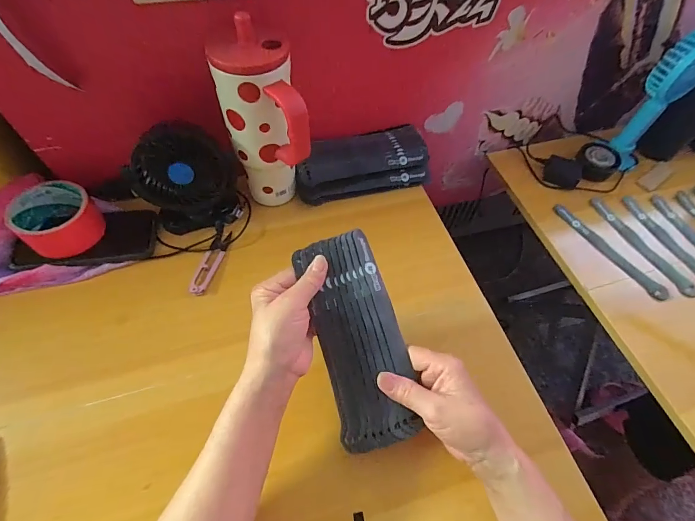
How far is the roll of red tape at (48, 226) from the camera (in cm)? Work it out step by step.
Edges: (4, 218), (104, 218)
True size ≈ 12.4 cm
Apparent size = 104 - 4 = 100 px
Focal length ≈ 360 px
Distance from the camera = focal length × true size / apparent size = 360 × 12.4 / 100 = 44.6 cm
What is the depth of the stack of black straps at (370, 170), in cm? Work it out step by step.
Edges: (295, 177), (428, 151)
True size ≈ 20.4 cm
Apparent size = √((428 - 295)² + (177 - 151)²) = 136 px
Distance from the camera = focal length × true size / apparent size = 360 × 20.4 / 136 = 54.0 cm
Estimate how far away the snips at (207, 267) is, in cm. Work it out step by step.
Edges: (229, 232), (195, 295)
True size ≈ 9.4 cm
Apparent size = √((229 - 195)² + (295 - 232)²) = 72 px
Distance from the camera = focal length × true size / apparent size = 360 × 9.4 / 72 = 47.0 cm
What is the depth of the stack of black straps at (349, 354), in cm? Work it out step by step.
Edges: (331, 237), (390, 444)
True size ≈ 20.9 cm
Apparent size = √((390 - 331)² + (444 - 237)²) = 215 px
Distance from the camera = focal length × true size / apparent size = 360 × 20.9 / 215 = 35.0 cm
